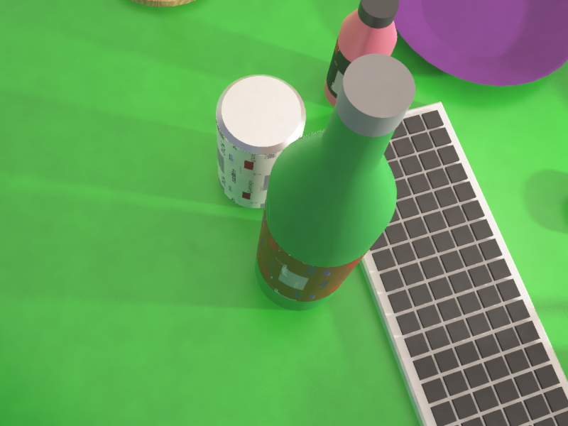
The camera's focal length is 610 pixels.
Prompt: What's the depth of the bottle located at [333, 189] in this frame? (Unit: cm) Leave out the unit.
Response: 30.8

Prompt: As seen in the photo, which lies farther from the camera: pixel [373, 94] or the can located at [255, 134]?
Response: can located at [255, 134]

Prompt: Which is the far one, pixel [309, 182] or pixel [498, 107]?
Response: pixel [498, 107]

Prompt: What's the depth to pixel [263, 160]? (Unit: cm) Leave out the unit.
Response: 44.4

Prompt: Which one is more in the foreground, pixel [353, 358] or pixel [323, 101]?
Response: pixel [353, 358]

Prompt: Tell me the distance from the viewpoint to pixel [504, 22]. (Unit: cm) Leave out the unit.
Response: 63.3

